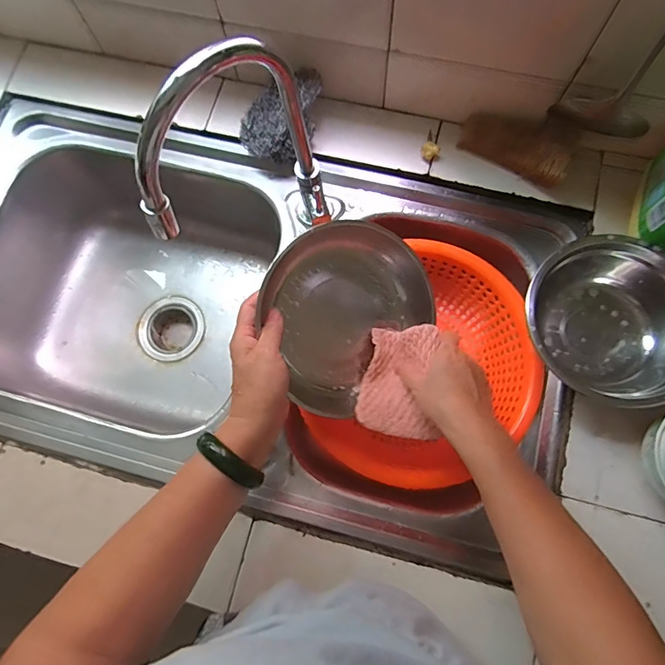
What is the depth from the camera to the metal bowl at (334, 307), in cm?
45.6
